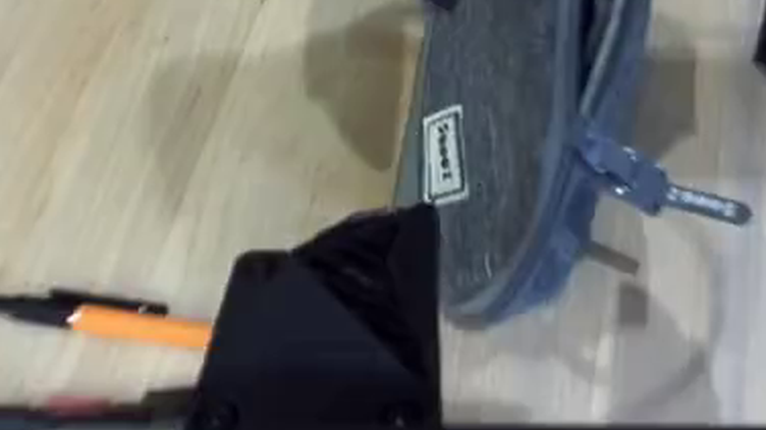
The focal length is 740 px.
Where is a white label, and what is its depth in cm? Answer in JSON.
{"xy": [447, 157], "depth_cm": 27.2}
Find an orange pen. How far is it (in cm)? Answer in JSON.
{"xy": [131, 327], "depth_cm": 27.9}
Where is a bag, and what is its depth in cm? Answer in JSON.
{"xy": [514, 98], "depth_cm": 24.7}
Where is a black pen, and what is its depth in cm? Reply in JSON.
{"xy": [39, 418], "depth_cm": 26.5}
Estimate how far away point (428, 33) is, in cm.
32.1
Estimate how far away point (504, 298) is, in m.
0.263
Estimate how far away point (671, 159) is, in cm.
34.6
